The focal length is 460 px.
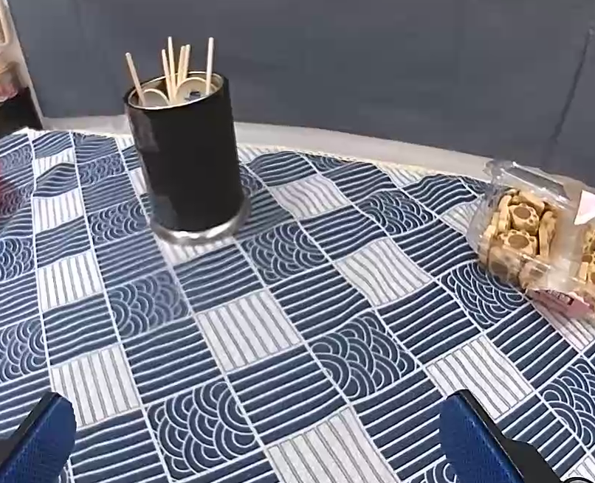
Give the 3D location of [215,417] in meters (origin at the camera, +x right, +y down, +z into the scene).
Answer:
(-0.063, 0.137, 0.332)

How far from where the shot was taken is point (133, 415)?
0.330m

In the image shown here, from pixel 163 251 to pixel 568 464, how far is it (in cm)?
44.7

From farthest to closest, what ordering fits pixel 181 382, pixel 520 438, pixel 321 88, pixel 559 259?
1. pixel 321 88
2. pixel 559 259
3. pixel 181 382
4. pixel 520 438

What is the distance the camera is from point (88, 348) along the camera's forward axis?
1.246ft

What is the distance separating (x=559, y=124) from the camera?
0.520 meters

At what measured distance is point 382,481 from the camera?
0.290 m

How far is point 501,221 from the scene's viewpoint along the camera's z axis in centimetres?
44.5

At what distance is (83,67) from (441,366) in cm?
74.0

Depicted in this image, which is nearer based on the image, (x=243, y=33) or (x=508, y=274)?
(x=508, y=274)

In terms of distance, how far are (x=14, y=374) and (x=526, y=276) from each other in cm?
50.4

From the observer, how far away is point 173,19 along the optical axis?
60.2cm

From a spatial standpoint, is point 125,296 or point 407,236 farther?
point 407,236

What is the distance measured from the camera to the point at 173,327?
401mm

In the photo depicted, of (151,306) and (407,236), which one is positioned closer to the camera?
(151,306)

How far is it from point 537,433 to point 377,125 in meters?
0.453

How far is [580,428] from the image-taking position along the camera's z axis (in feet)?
1.000

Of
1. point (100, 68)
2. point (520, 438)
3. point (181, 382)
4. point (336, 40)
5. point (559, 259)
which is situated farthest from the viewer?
point (100, 68)

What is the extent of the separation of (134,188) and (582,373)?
56.7 centimetres

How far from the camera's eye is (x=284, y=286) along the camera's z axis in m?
0.437

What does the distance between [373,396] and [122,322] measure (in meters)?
0.240

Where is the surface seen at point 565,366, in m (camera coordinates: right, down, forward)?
(0.249, 0.108, 0.354)

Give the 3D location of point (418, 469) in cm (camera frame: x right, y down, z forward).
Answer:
(9.2, 16.4, 29.5)
